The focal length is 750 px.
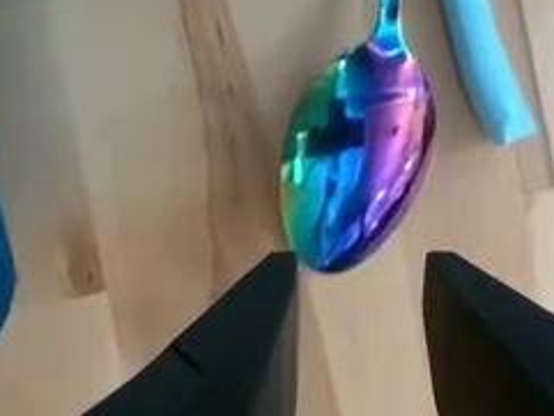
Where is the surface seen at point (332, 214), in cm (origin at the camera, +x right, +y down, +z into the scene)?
(1.3, 0.2, 18.2)

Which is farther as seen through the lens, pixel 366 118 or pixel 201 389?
pixel 366 118

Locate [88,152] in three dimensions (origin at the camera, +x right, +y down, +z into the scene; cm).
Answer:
(-5.1, -1.5, 20.5)

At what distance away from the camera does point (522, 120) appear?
0.229 m

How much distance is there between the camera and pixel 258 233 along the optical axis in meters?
0.217

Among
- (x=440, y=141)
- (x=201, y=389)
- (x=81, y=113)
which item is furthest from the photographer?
(x=440, y=141)

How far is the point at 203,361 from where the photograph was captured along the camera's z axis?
7.3 centimetres

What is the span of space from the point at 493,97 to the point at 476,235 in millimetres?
43

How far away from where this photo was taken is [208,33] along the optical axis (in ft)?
0.693

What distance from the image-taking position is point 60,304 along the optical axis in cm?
20.5

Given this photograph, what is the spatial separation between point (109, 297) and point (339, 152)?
0.248 feet

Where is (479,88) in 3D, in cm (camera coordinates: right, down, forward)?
(6.2, -3.7, 22.8)

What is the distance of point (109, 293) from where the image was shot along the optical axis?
0.207 metres

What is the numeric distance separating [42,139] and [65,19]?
0.108 ft

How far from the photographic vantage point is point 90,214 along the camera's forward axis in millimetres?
205

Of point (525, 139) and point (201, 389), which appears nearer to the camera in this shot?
point (201, 389)

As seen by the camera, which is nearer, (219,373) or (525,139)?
(219,373)

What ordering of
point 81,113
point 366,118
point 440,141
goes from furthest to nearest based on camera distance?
point 440,141 > point 81,113 > point 366,118

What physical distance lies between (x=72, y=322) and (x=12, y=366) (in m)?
0.019

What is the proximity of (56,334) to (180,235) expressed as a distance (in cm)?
4.2

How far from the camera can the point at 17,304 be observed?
0.202 m

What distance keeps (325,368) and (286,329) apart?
0.146m

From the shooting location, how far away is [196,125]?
0.211 m
